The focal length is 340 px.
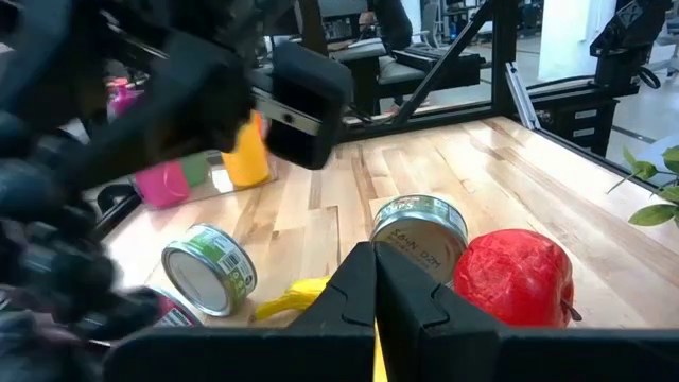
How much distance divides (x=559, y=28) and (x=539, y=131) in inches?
127.56

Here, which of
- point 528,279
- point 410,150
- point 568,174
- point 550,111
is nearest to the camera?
point 528,279

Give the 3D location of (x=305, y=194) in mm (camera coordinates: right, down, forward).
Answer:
(-58, 0, 535)

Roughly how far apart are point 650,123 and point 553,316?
3137mm

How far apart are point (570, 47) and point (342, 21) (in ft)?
9.37

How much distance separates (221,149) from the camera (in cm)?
18.0

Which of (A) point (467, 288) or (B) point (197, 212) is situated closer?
(A) point (467, 288)

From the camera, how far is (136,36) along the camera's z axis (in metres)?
0.16

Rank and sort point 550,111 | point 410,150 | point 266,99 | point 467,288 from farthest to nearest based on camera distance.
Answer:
1. point 550,111
2. point 410,150
3. point 467,288
4. point 266,99

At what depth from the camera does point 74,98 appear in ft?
0.49

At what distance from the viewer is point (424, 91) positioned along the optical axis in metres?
0.74

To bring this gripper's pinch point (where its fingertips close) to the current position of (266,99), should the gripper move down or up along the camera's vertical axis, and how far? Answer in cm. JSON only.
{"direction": "up", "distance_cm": 6.5}

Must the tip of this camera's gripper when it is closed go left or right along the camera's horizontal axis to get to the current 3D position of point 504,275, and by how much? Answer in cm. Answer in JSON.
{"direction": "right", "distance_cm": 9.4}

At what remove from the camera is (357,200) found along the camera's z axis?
1.614 ft

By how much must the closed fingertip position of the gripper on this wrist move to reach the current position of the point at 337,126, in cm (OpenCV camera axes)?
(-1.2, -5.2, 5.6)

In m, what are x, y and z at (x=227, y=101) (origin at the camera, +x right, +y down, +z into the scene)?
(-0.052, -0.042, 0.155)

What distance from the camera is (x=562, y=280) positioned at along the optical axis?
0.719 feet

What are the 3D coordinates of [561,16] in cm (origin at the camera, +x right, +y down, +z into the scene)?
(195.0, -158.5, 302.2)

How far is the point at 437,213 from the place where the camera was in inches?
10.82

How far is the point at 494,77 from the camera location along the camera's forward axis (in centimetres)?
71.5

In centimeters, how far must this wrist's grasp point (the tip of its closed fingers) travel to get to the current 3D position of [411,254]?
18.6

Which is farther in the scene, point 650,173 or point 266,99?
point 650,173

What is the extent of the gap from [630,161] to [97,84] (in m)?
0.40

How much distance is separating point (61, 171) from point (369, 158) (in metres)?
0.54

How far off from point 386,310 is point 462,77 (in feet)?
3.05

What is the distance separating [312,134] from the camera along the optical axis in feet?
0.57

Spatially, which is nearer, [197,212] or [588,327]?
[588,327]
